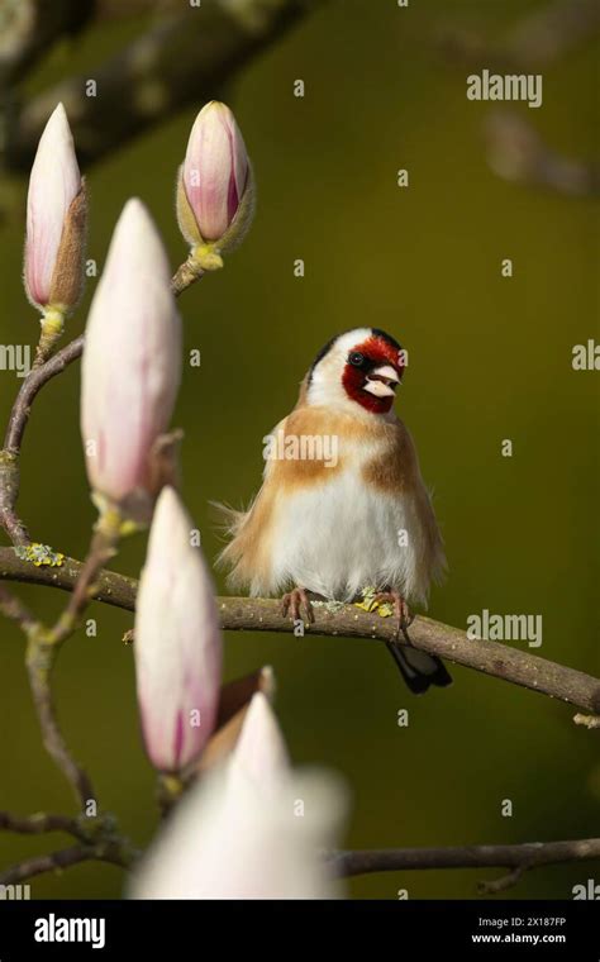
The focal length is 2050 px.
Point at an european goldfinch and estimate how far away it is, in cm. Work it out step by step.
Position in the image: (344, 498)
Opposite edges: (337, 336), (413, 690)
Span in pixels = √((413 − 337)² + (690 − 336)²) = 362 px
True span ≈ 10.5 cm
Distance = focal length × true span / span in pixels = 2050 × 10.5 / 362 = 59.5 cm
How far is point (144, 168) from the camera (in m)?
0.788
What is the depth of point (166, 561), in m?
0.325
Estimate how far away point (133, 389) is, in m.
0.329
